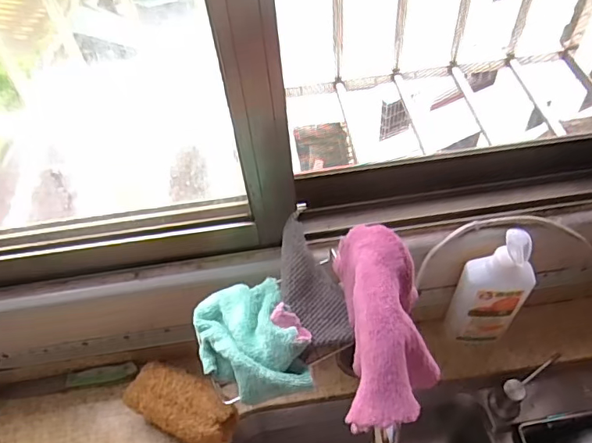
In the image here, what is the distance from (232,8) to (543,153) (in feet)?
2.027

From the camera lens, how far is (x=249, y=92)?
1.480ft

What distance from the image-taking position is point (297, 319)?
1.602 feet

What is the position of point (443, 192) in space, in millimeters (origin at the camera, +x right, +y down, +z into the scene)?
(268, -53, 905)

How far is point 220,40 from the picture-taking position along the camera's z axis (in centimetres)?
40.8

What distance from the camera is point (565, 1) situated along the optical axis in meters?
0.911

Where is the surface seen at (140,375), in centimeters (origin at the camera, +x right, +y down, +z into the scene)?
(-20.5, 20.4, 66.3)

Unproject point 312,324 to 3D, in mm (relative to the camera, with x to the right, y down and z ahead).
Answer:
(17, 102, 496)

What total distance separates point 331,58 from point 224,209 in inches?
17.58

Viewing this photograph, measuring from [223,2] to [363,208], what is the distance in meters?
0.596

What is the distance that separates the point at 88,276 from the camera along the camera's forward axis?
63.0 centimetres

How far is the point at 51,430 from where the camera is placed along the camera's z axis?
701mm

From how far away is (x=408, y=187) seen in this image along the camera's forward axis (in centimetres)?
91.8

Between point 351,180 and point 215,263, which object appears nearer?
point 215,263

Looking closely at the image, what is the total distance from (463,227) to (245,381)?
1.093 feet

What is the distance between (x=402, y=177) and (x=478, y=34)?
0.955 feet

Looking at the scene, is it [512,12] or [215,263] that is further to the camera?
[512,12]

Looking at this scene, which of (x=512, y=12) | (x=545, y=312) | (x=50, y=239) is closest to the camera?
(x=50, y=239)

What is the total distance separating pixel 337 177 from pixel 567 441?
0.540 meters

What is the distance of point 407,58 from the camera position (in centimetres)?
91.6

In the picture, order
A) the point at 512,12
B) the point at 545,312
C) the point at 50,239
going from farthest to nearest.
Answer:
1. the point at 512,12
2. the point at 545,312
3. the point at 50,239

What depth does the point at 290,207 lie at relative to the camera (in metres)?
0.578

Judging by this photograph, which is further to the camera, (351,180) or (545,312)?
(351,180)
